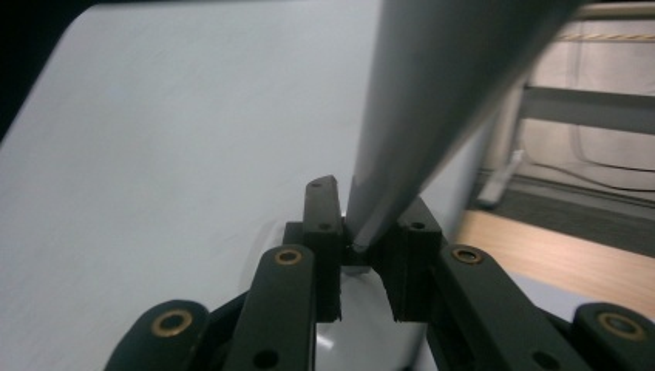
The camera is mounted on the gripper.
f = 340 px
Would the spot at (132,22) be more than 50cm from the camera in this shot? No
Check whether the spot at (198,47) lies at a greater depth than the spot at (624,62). No
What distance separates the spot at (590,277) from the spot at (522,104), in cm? 138.3cm
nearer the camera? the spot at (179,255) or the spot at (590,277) The spot at (179,255)
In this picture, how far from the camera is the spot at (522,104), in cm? 145.7cm
